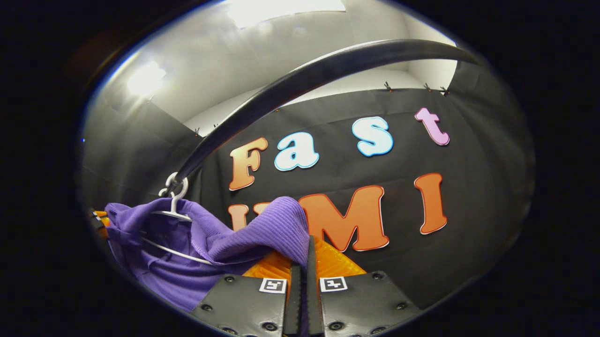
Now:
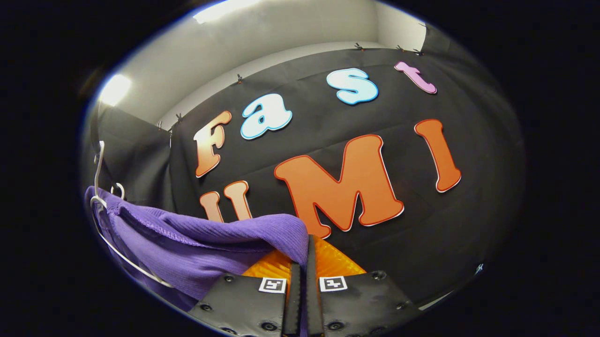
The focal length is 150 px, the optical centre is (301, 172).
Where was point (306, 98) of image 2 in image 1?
[332, 143]
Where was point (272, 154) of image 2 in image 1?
[298, 187]
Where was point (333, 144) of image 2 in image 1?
[346, 189]
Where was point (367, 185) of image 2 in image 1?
[364, 222]
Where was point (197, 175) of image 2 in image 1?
[230, 188]
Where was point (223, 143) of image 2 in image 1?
[258, 167]
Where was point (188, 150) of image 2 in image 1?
[223, 162]
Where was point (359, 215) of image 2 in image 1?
[353, 242]
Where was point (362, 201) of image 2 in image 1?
[357, 233]
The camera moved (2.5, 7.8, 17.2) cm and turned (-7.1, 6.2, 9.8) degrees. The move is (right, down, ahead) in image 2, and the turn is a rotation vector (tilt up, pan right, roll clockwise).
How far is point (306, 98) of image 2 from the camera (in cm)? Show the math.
In image 1: (332, 143)
Lens distortion: too large to triangulate
Depth ≈ 57.5 cm
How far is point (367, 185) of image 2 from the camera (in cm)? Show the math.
In image 1: (364, 222)
Lens distortion: too large to triangulate
Depth ≈ 43.6 cm
